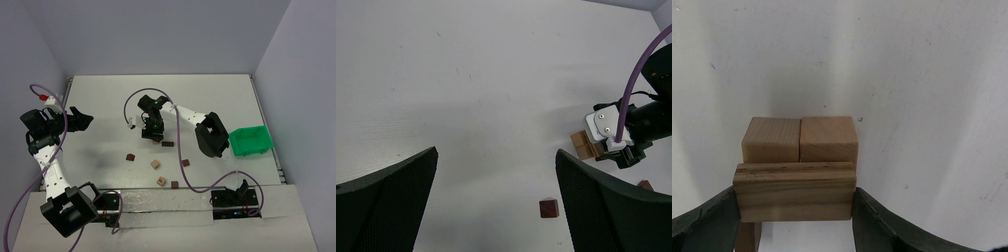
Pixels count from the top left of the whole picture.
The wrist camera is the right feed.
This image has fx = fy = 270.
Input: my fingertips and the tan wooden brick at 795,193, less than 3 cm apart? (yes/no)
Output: yes
